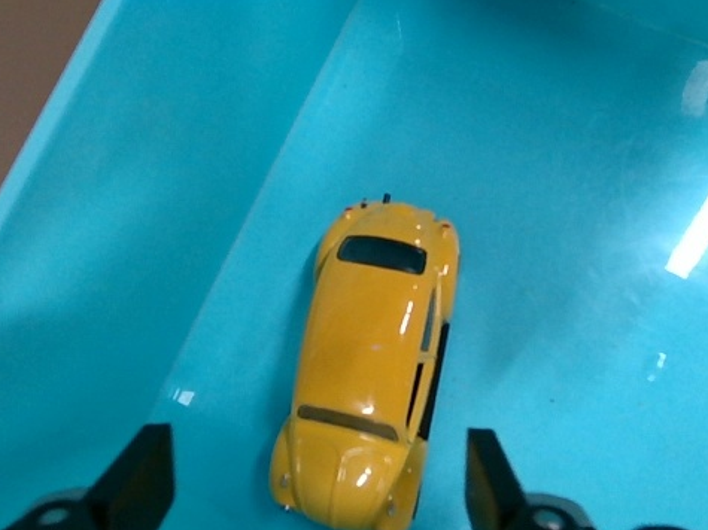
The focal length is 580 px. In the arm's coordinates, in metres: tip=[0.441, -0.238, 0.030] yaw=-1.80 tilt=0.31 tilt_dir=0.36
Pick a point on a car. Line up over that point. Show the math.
Car: at (368, 377)
Spot straight below the gripper: (325, 445)
Gap right in the image ≈ 0.013 m
Gap up in the image ≈ 0.019 m
Image right, in the arm's axes = (cos(yaw), sin(yaw)) = (cos(-1.80), sin(-1.80)) = (-0.227, -0.974)
Image up, in the arm's axes = (-sin(yaw), cos(yaw)) = (0.974, -0.227)
Move = gap right * image right + gap up * image up = 0.013 * (-0.227, -0.974) + 0.019 * (0.974, -0.227) = (0.016, -0.017) m
New position = tip + move = (0.441, -0.238) + (0.016, -0.017) = (0.457, -0.255) m
Distance to move = sqrt(0.016^2 + (-0.017)^2) = 0.023 m
Lined up before the move (within 0.02 m)? 0.023 >= 0.02, so no
